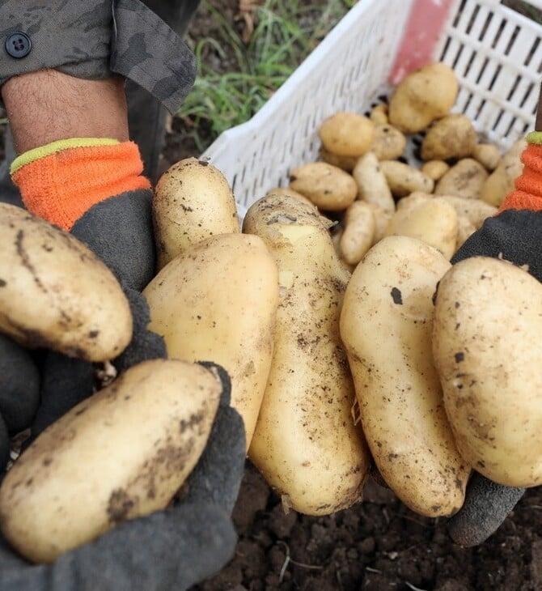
Q1. The yellow glove trim near column 58, row 148 and the glove fingertip near column 482, row 511: distance? (in centimetres) Leave out the unit.
A1. 32.4

Q2. distance camera the orange glove cuff near column 78, row 179
(in centimetres) Leave out the unit.
A2. 56.6

Q3. Between the orange glove cuff near column 78, row 179 and the spot at pixel column 21, row 307, how far is it? (in centimetres) Leave out the unit.
A3. 13.9

Q4. Along the viewing direction, how far away is the spot at pixel column 417, row 462? (in centimetres) Leave out the unit.
A4. 51.9

